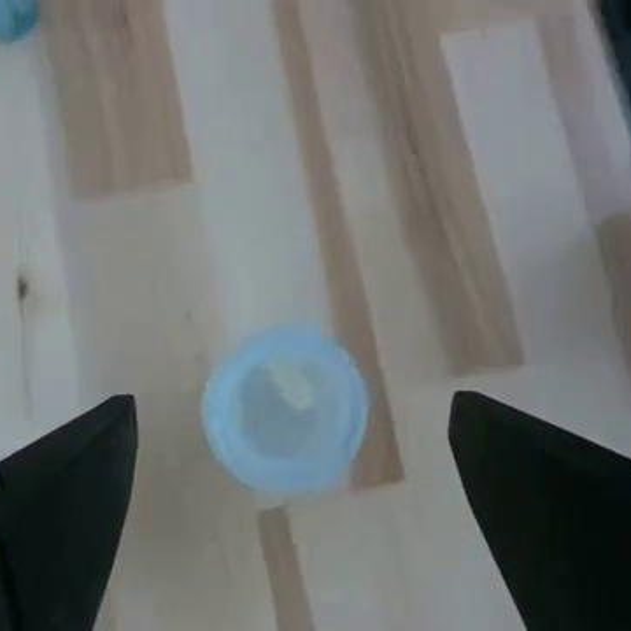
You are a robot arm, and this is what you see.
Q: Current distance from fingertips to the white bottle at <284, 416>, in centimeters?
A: approx. 0.2 centimetres
